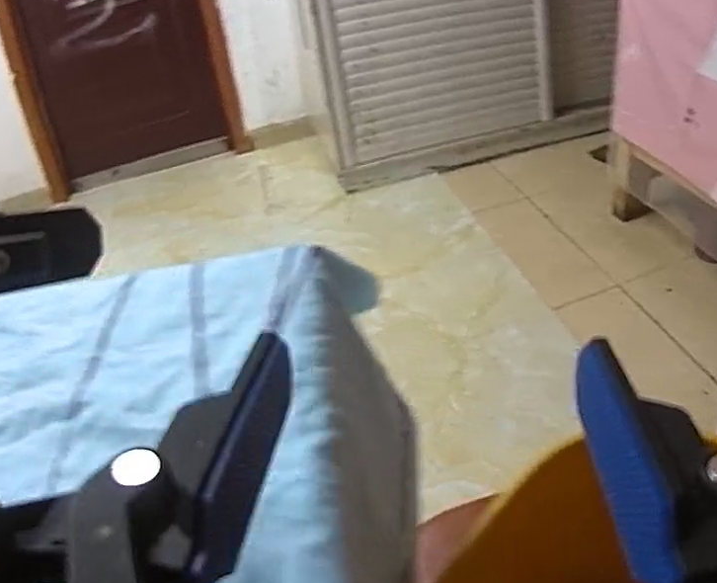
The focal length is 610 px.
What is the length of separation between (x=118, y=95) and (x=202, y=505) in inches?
99.44

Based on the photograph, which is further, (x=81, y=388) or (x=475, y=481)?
(x=475, y=481)

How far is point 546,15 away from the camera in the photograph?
70.66 inches

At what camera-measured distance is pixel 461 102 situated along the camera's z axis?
6.294 ft

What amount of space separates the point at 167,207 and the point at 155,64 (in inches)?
23.63

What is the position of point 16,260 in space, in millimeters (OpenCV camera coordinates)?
(-78, -4, 123)

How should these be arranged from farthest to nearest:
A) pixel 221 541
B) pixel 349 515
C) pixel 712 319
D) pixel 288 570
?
pixel 712 319
pixel 349 515
pixel 288 570
pixel 221 541

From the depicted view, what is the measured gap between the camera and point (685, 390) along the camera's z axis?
1105 millimetres

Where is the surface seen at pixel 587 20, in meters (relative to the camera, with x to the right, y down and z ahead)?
(0.797, -0.945, 1.878)

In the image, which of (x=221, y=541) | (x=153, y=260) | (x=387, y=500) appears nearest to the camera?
(x=221, y=541)

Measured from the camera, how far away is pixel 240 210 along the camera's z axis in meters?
2.054

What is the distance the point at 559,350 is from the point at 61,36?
2140mm

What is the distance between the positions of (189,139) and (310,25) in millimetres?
924

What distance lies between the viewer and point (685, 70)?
1144 millimetres

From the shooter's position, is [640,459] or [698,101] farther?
[698,101]

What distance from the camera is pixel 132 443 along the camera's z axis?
0.242 metres

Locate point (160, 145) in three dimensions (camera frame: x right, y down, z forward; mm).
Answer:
(-846, -588, 2422)

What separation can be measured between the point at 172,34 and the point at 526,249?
1607mm

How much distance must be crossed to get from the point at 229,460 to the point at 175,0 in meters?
2.420

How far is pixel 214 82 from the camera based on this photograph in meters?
2.321

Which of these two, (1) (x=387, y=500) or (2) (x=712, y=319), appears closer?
(1) (x=387, y=500)

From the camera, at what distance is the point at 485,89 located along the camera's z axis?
6.269 ft

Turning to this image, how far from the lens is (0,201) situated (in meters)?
2.328
